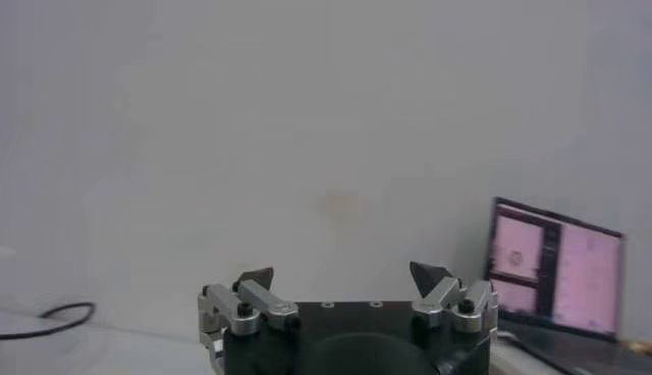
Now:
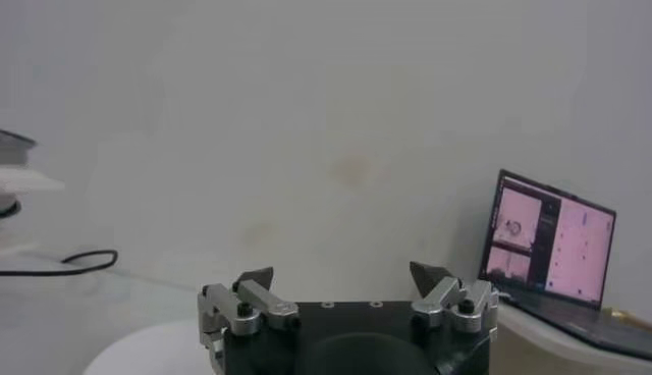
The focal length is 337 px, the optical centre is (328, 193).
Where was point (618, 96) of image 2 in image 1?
[614, 113]
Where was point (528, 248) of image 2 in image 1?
[531, 278]
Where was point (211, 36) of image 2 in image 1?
[191, 78]
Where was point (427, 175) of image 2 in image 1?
[419, 206]
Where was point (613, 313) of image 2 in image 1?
[632, 345]
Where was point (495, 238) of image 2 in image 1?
[494, 270]
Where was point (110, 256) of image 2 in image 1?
[86, 309]
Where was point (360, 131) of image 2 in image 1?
[346, 165]
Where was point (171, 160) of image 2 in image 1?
[153, 204]
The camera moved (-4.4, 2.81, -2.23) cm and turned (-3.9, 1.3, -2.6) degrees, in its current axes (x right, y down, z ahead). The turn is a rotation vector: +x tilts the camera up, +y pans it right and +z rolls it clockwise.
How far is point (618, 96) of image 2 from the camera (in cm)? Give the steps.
Same point in image 1: (614, 113)
Lens distortion: small
Without the rotation = (614, 113) rotated by (3.9, -1.3, 2.6) degrees = (610, 103)
Disparity in x = 610 - 618 = -8 px, too small to triangulate
Depth by eye: about 90.4 cm
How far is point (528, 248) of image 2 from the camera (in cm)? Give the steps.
Same point in image 1: (531, 278)
Lens distortion: small
Without the rotation = (531, 278) rotated by (3.9, -1.3, 2.6) degrees = (514, 262)
Disparity in x = 514 - 528 = -14 px
Pixels from centre = 514 - 328 = 186 px
Depth = (focal length * move right - pixels from centre * move ahead) / disparity = (337 * (-4.4) - 186 * (-2.23)) / (-14) = (-1482.8 - (-414.78)) / (-14) = -1068.02 / (-14) = 76.3 cm
